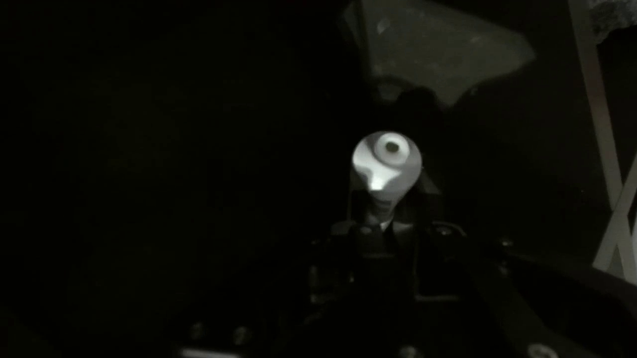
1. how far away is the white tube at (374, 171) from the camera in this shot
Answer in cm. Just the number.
14.4
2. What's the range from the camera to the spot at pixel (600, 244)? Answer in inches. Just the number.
7.1
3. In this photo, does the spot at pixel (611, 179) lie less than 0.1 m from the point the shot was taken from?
Nope
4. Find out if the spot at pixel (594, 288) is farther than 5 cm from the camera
Yep
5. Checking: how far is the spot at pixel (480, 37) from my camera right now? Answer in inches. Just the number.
7.2
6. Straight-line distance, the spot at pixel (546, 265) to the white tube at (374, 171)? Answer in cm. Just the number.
6.4
